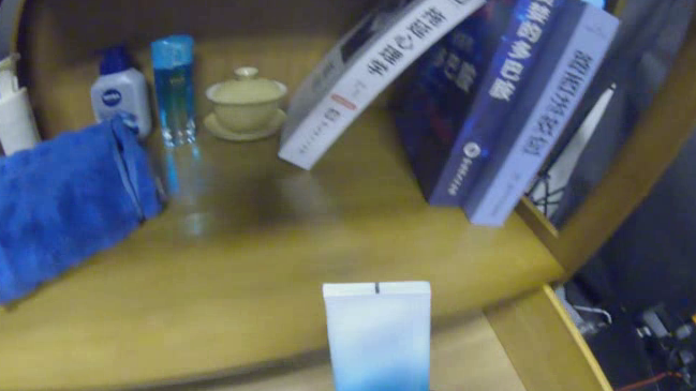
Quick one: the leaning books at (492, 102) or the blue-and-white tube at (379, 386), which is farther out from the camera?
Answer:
The leaning books is deeper.
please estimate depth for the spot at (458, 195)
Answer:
30.5 cm from the camera.
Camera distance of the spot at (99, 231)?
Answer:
Estimated at 20.3 cm.
